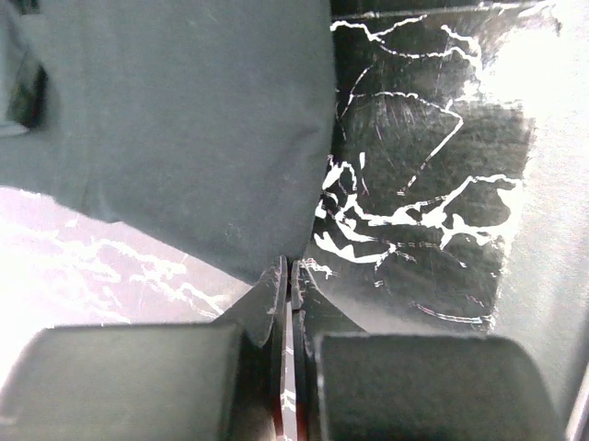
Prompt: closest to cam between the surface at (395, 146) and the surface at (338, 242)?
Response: The surface at (395, 146).

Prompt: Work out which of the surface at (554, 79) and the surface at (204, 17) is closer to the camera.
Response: The surface at (554, 79).

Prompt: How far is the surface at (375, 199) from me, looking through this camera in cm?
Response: 16.3 cm.

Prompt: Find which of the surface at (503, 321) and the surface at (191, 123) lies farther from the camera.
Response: The surface at (191, 123).

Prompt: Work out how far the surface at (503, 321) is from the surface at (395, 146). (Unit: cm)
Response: 8.7 cm.

